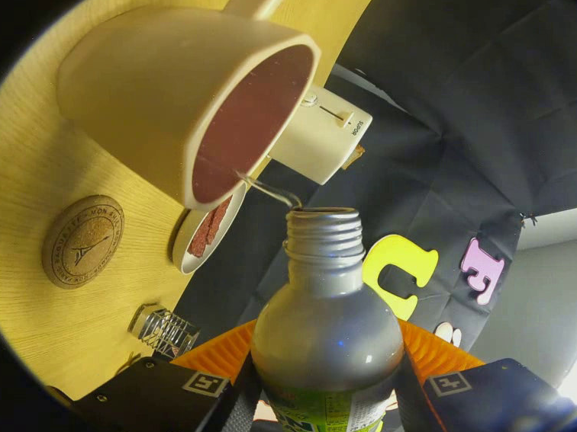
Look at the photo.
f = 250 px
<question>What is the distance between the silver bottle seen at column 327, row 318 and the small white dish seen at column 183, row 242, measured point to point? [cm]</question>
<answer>25.1 centimetres.</answer>
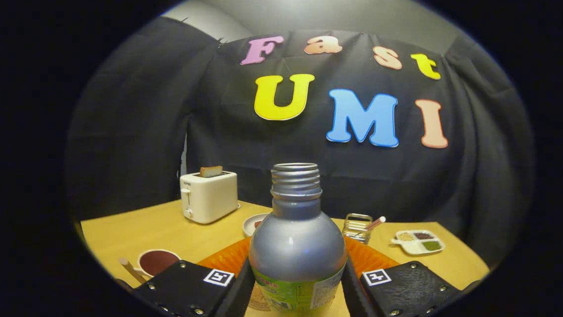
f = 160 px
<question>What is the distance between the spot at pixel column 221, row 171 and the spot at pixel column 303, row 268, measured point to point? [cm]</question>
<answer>51.2 centimetres.</answer>
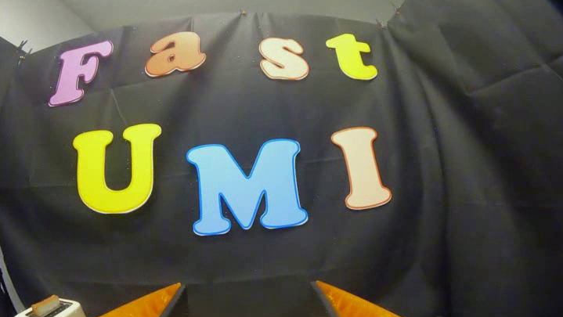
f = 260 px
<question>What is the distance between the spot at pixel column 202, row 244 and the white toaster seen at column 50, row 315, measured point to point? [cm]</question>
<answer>45.3 centimetres.</answer>
